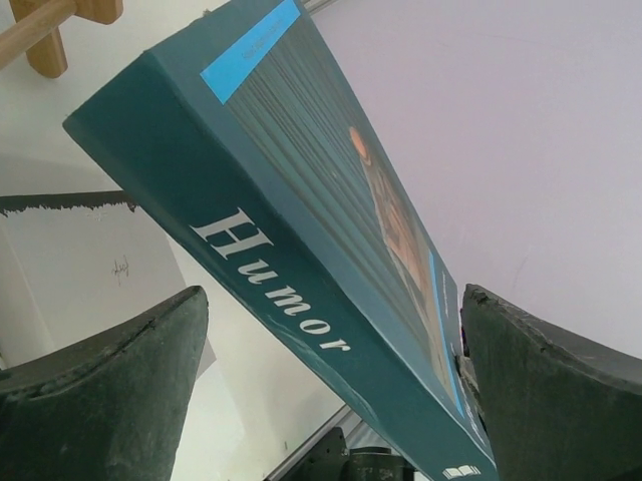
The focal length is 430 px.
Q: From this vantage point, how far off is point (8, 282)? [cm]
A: 25.8 cm or so.
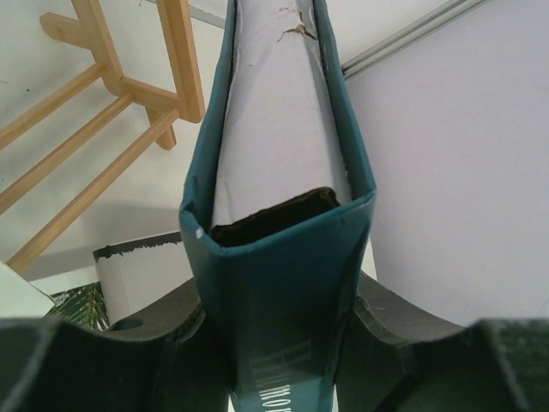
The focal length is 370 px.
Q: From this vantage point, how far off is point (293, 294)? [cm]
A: 7.6 cm or so.
